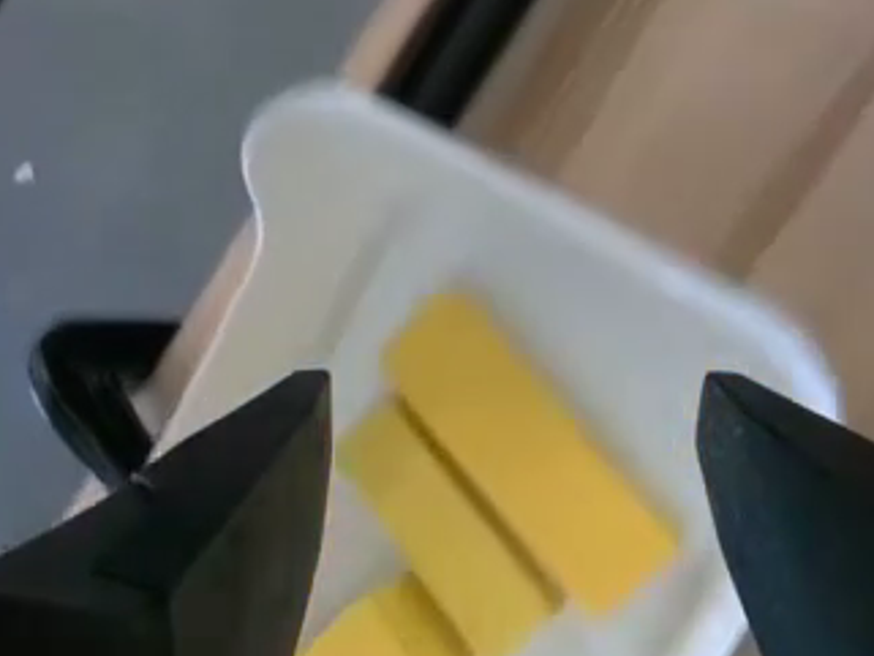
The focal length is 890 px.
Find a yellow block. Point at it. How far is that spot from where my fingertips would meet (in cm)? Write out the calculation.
Where the fingertips would meet: at (532, 418), depth ≈ 11.0 cm
Yellow block: at (488, 406), depth ≈ 23.9 cm
Forward = object depth - fingertip depth = 23.9 - 11.0 = 12.9 cm
Right of the fingertips ≈ 0.0 cm
Down from the fingertips ≈ 2.0 cm
Straight-line distance = sqrt(forward^2 + right^2 + down^2) = sqrt(12.9^2 + 0.0^2 + 2.0^2) = 13.1 cm
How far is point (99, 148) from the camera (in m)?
1.472
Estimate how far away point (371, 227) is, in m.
0.256
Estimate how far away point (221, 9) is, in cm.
140.4
